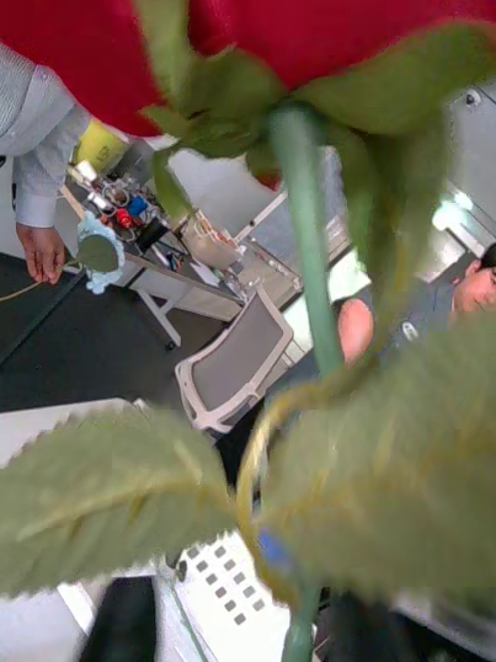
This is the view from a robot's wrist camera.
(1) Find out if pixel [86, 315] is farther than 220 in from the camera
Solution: No.
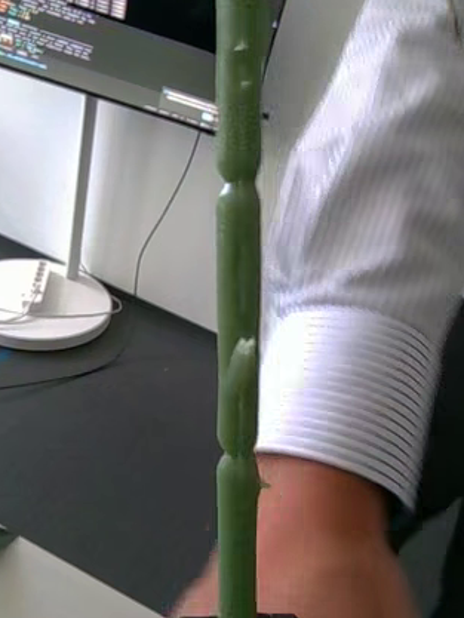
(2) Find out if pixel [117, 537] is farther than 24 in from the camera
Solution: Yes.
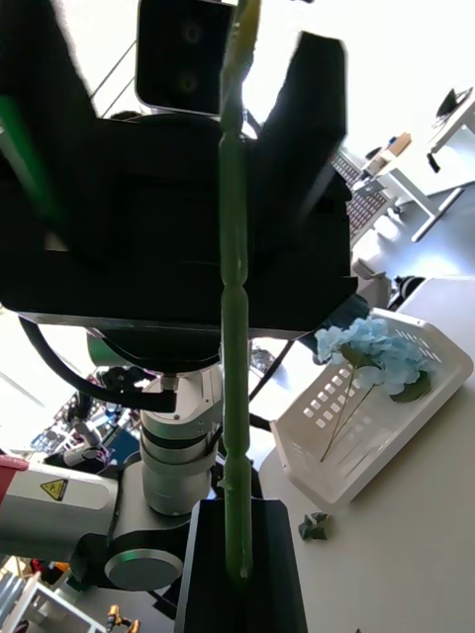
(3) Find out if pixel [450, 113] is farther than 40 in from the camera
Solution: Yes.
